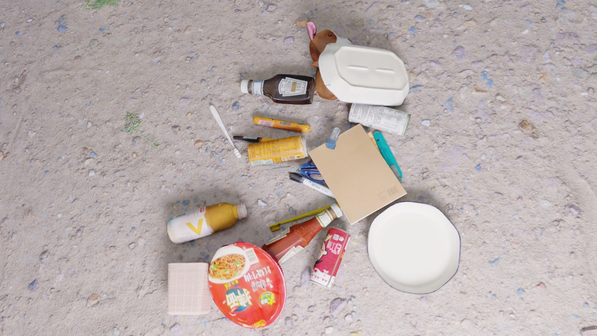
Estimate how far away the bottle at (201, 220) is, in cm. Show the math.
Edge pixels: (167, 233), (246, 208)
Real size across the view ≈ 19.8 cm
Apparent size = √((246 - 167)² + (233 - 208)²) = 83 px
Focal length ≈ 430 px
Depth = focal length · real size / apparent size = 430 · 19.8 / 83 = 102.6 cm
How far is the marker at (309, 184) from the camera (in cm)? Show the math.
Edge pixels: (289, 174), (333, 194)
Real size across the view ≈ 11.8 cm
Apparent size = √((333 - 289)² + (194 - 174)²) = 48 px
Depth = focal length · real size / apparent size = 430 · 11.8 / 48 = 105.7 cm
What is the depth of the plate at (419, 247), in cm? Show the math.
Edge pixels: (367, 247), (460, 247)
Real size across the view ≈ 21.0 cm
Apparent size = 460 - 367 = 93 px
Depth = focal length · real size / apparent size = 430 · 21.0 / 93 = 97.1 cm
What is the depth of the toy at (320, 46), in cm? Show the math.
Edge pixels: (329, 30), (329, 100)
Real size across the view ≈ 18.1 cm
Apparent size = 100 - 30 = 70 px
Depth = focal length · real size / apparent size = 430 · 18.1 / 70 = 111.2 cm
